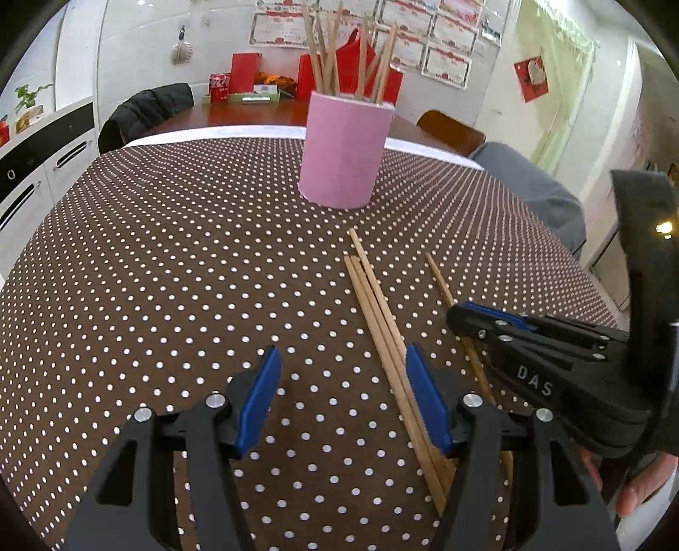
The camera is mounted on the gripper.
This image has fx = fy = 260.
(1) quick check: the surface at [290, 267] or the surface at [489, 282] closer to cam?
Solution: the surface at [290, 267]
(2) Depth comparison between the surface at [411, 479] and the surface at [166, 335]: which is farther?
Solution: the surface at [166, 335]
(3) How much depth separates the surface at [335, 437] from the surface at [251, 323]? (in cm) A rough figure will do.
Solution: approximately 4 cm
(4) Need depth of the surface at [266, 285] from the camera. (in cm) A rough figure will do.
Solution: approximately 17 cm
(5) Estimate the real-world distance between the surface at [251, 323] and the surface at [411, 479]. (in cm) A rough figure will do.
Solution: approximately 13 cm
